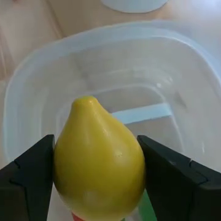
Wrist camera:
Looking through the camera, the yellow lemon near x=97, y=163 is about 0.08 meters away.
